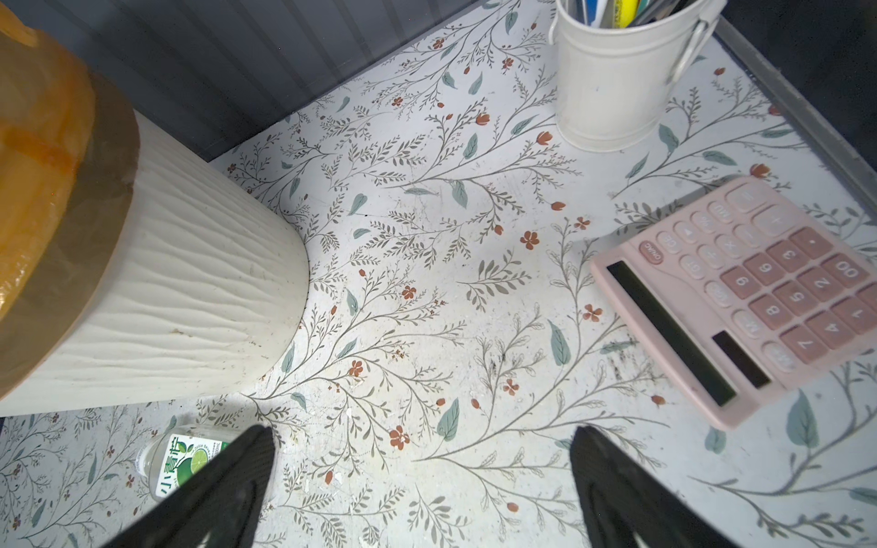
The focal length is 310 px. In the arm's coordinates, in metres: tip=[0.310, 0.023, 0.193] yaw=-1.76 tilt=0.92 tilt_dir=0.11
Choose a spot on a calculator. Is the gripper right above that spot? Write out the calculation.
Calculator: at (741, 304)
Going straight down, the gripper lands at: (501, 418)
Gap right in the picture ≈ 0.165 m
Gap up in the picture ≈ 0.064 m
Picture right, in the arm's axes = (cos(yaw), sin(yaw)) = (cos(-1.76), sin(-1.76)) = (-0.188, -0.982)
Picture up, in the arm's axes = (-sin(yaw), cos(yaw)) = (0.982, -0.188)
Move = gap right × picture right + gap up × picture up = 0.165 × (-0.188, -0.982) + 0.064 × (0.982, -0.188) = (0.032, -0.174) m
Target = tip + move = (0.310, 0.023) + (0.032, -0.174) = (0.342, -0.151) m
Distance to move = √(0.032² + (-0.174)²) = 0.177 m
Lined up (within 0.02 m)? 0.177 ≥ 0.02, so no
